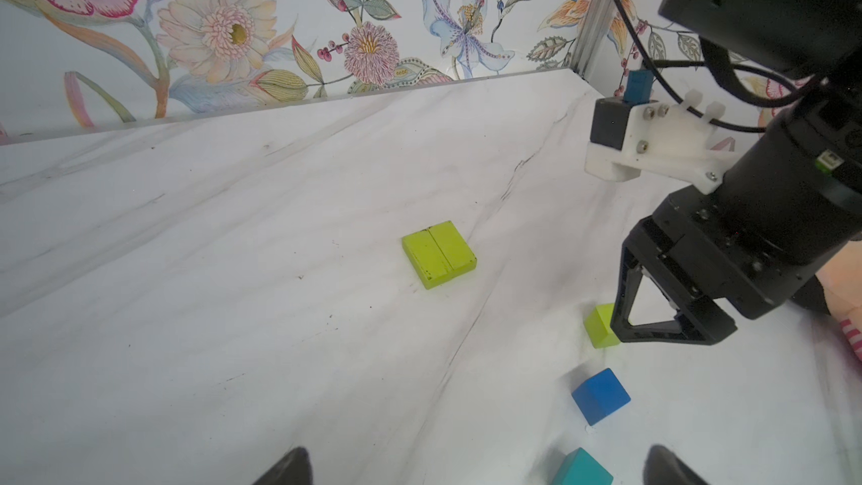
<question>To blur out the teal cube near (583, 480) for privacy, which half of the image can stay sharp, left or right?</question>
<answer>left</answer>
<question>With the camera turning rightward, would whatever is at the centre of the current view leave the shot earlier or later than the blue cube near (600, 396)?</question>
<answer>earlier</answer>
